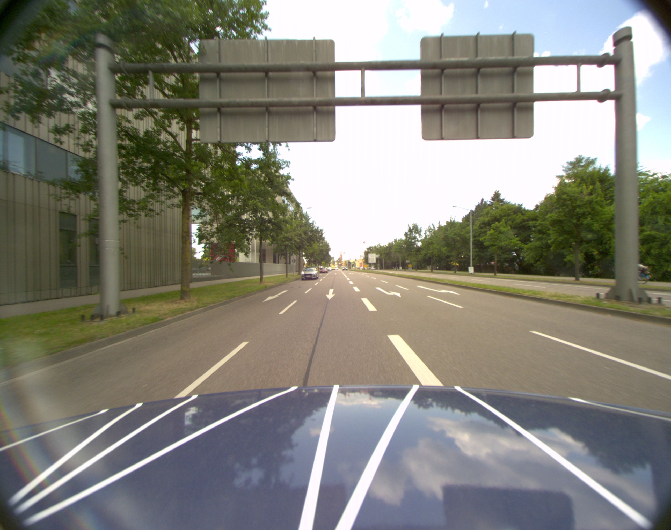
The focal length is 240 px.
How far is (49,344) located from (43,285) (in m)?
9.06

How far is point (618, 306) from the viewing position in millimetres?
6536

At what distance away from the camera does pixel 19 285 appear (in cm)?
978

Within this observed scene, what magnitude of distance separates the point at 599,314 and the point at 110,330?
13005 mm

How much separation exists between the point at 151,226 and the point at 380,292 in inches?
652

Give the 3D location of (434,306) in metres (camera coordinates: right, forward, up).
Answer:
(3.65, 8.82, -1.45)

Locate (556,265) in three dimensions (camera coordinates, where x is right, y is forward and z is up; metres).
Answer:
(28.18, 30.21, 0.29)

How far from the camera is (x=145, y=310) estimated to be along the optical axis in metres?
8.62

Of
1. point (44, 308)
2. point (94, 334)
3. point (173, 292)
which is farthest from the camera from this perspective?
point (173, 292)

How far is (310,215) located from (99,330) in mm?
36357

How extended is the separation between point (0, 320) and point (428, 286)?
18826 millimetres

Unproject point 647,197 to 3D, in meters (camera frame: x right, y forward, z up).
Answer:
(27.46, 20.85, 6.18)

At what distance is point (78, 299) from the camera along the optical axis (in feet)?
38.2

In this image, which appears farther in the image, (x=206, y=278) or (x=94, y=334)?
(x=206, y=278)

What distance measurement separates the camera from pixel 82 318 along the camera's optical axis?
7.52 meters

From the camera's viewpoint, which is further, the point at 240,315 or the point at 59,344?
the point at 240,315

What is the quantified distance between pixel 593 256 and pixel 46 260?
44418 mm

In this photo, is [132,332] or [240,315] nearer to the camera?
[132,332]

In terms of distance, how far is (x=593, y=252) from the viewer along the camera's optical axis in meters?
23.6

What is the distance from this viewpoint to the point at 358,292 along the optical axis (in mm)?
14124

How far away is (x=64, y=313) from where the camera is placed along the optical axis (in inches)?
331

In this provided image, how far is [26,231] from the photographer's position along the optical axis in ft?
32.8

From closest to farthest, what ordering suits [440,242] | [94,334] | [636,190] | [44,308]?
[94,334] < [636,190] < [44,308] < [440,242]
